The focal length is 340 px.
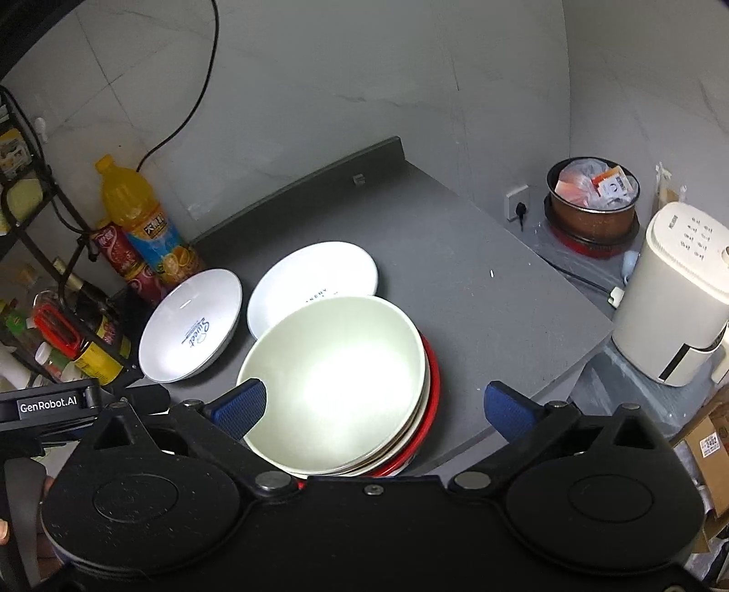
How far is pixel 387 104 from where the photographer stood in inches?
20.88

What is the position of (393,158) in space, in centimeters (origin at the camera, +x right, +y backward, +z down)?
(3.2, -58.9, -26.7)

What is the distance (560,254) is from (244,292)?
627 mm

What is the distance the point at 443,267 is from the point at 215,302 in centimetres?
32.6

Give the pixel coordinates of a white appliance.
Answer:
(678, 300)

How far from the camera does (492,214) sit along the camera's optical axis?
816 millimetres

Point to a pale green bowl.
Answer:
[337,377]

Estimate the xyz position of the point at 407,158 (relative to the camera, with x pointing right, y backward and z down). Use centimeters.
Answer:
(6.1, -61.8, -28.2)

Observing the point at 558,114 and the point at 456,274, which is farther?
the point at 558,114

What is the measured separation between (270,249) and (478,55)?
551mm

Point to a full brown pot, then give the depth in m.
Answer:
(592,201), 0.568 m

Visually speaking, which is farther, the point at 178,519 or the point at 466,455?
the point at 466,455

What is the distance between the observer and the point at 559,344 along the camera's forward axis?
11.53 inches

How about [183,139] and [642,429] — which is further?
[183,139]

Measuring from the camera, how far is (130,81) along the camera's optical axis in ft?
1.05

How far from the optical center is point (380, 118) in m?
0.54

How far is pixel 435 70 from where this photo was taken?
515 millimetres

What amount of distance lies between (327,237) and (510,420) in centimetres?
43.6

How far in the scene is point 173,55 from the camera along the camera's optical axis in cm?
32.8

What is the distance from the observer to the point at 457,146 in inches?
25.46
